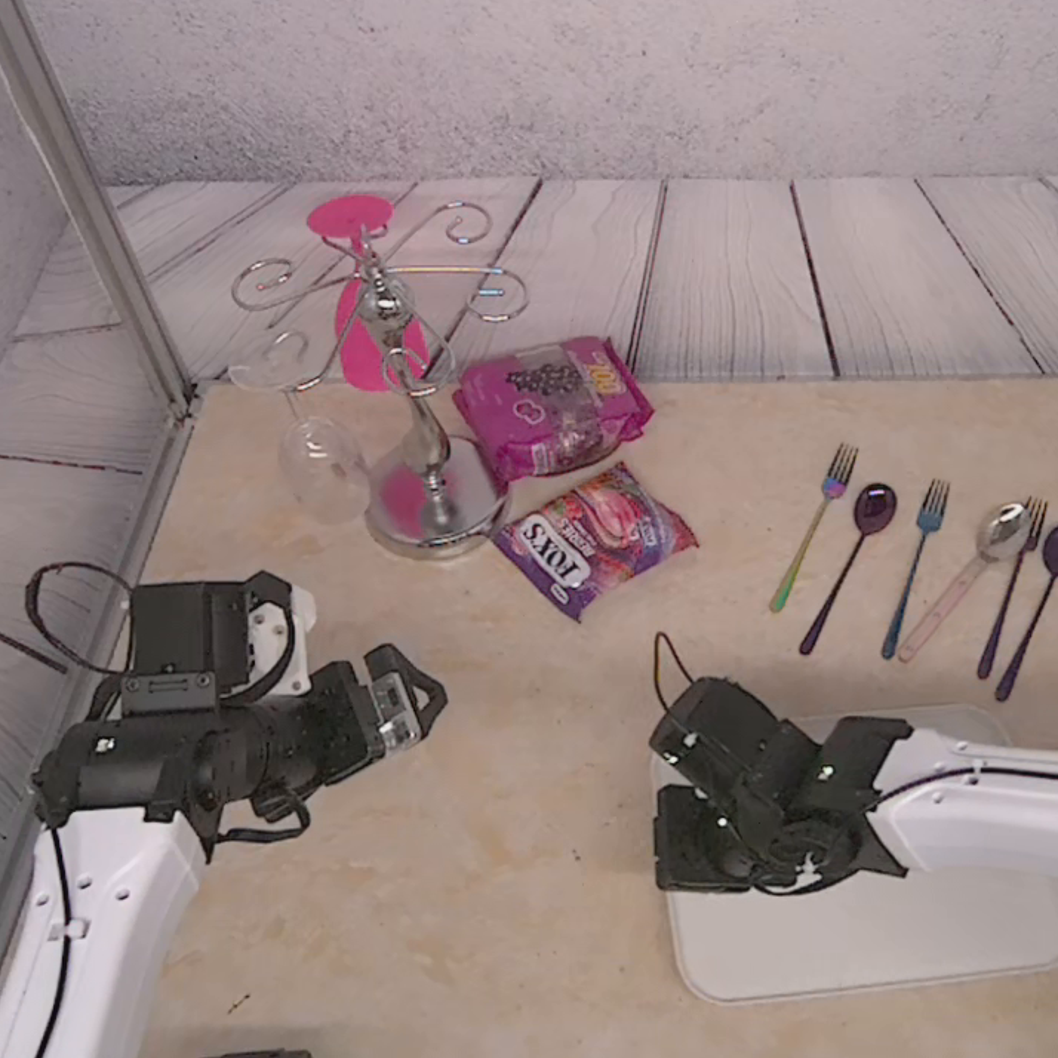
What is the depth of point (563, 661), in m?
1.02
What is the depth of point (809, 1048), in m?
0.81
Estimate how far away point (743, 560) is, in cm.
109.2
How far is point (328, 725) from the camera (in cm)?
69.6
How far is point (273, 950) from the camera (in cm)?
85.4
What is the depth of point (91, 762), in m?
0.54
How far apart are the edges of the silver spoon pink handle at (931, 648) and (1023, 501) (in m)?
0.18
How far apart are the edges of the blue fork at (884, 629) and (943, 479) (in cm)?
18.0
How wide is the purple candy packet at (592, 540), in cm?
14.3
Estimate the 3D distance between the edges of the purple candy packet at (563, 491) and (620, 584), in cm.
11.3
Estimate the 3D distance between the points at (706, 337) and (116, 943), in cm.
87.9
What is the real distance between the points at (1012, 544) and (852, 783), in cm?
52.4
